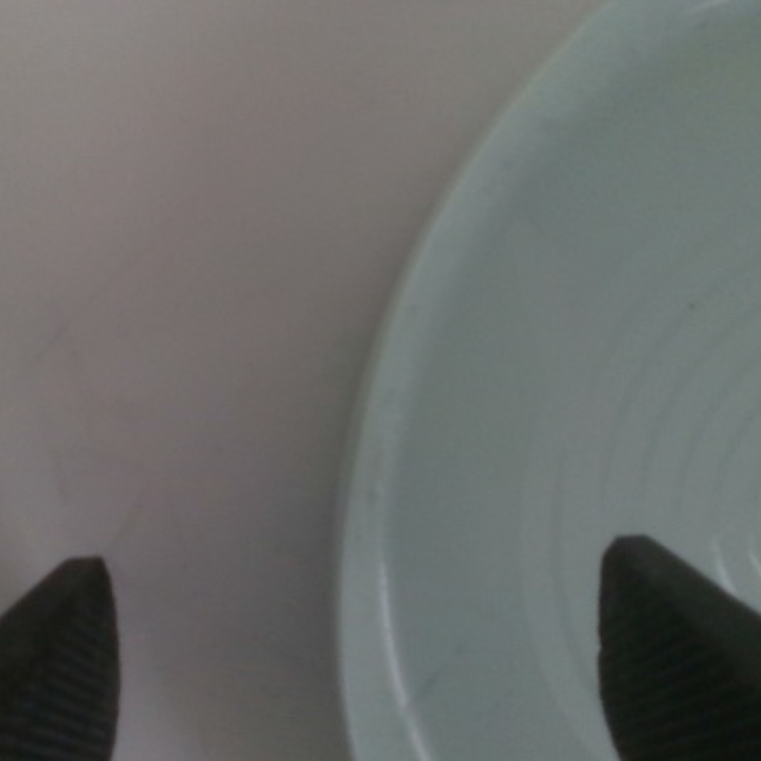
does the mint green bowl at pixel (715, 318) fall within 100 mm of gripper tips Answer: yes
